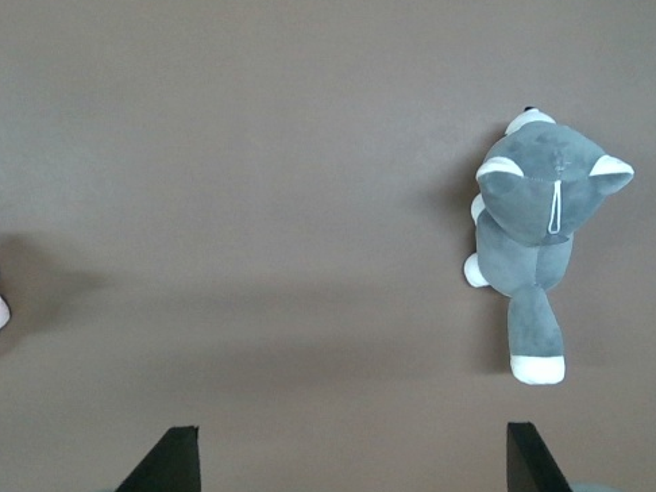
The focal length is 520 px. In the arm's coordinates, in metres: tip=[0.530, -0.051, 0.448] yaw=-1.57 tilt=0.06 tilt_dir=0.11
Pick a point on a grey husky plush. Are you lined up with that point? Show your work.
Grey husky plush: at (544, 177)
Where the gripper would land: (377, 270)
Error right in the image ≈ 0.151 m
Error up in the image ≈ 0.097 m
Image right, in the arm's axes = (cos(yaw), sin(yaw)) = (cos(-1.57), sin(-1.57)) = (0.001, -1.000)
Image up, in the arm's axes = (-sin(yaw), cos(yaw)) = (1.000, 0.001)
Move = error right · image right + error up · image up = 0.151 · (0.001, -1.000) + 0.097 · (1.000, 0.001) = (0.097, -0.151) m
Goal = tip + move = (0.530, -0.051) + (0.097, -0.151) = (0.627, -0.202) m
Length of the move = √(0.097² + (-0.151)²) = 0.179 m
Lined up (within 0.02 m)? 0.179 ≥ 0.02, so no
